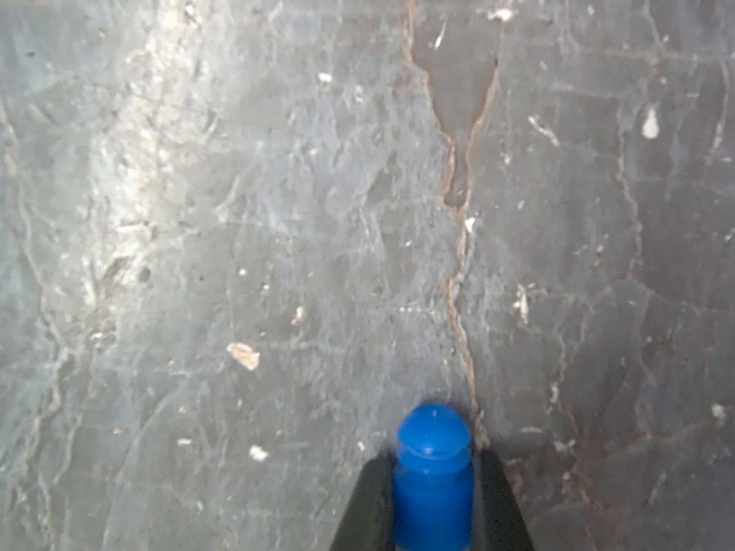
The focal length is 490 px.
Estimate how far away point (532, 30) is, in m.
0.091
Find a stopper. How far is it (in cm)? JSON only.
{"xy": [434, 489], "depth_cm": 8.9}
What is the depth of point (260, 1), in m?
0.088
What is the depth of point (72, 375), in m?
0.094
